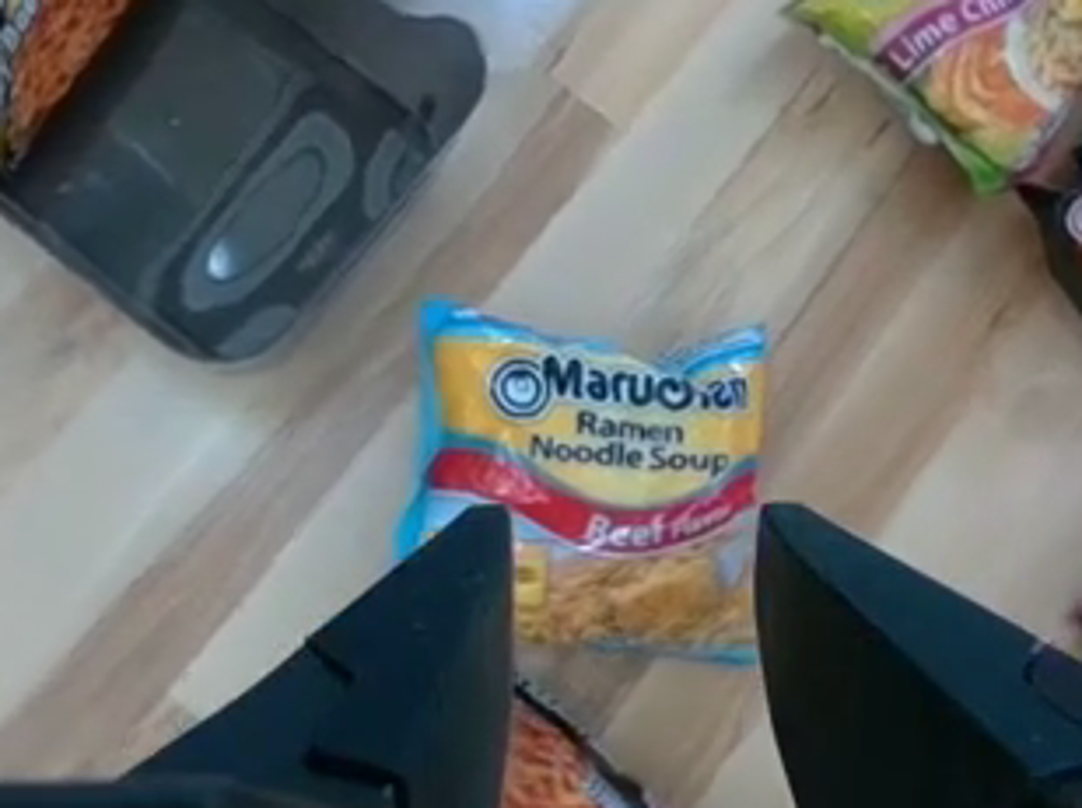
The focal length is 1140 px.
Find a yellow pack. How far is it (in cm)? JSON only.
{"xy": [593, 438], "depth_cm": 38.3}
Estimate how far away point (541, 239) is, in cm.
44.0
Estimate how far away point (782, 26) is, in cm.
47.1
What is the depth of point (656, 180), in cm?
45.1
